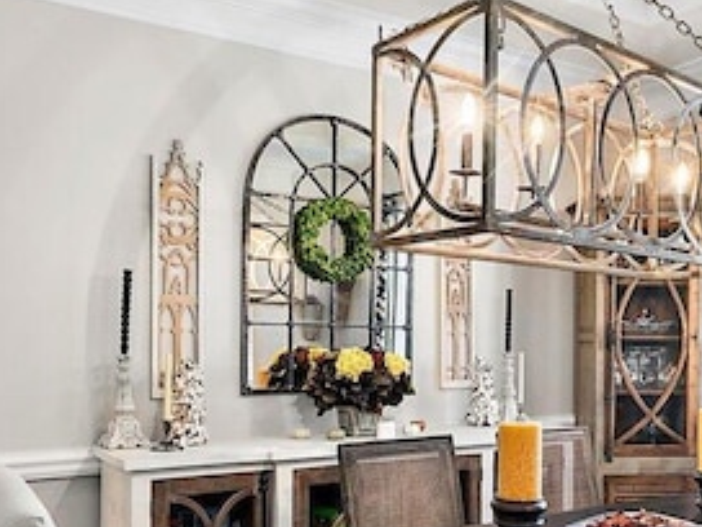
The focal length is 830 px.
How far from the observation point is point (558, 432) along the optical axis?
3.95 metres

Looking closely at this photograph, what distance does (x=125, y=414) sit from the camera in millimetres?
3117

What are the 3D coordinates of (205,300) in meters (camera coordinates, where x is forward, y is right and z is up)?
(3.45, -0.59, -0.16)

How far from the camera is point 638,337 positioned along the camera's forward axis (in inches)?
165

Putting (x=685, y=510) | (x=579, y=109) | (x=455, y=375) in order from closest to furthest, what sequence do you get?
(x=579, y=109), (x=685, y=510), (x=455, y=375)

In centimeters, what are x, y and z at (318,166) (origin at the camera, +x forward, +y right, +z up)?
(374, -13, 41)

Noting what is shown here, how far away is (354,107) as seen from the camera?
3883 mm

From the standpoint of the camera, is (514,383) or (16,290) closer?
(16,290)

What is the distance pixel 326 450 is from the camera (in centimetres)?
318

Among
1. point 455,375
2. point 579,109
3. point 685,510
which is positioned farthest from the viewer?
point 455,375

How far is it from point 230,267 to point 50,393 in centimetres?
87

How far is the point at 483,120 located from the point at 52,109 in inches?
77.9

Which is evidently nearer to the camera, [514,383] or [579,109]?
[579,109]

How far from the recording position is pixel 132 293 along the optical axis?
331cm

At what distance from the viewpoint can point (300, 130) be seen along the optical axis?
3715mm

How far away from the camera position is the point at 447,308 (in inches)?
159

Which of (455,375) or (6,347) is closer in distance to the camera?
(6,347)

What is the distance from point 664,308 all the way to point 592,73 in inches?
53.3

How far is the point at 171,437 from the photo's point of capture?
10.3ft

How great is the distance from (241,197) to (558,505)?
205cm

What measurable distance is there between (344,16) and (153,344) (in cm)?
165

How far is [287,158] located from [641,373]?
81.8 inches

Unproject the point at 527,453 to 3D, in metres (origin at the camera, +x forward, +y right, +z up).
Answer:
(2.10, 0.46, -0.49)
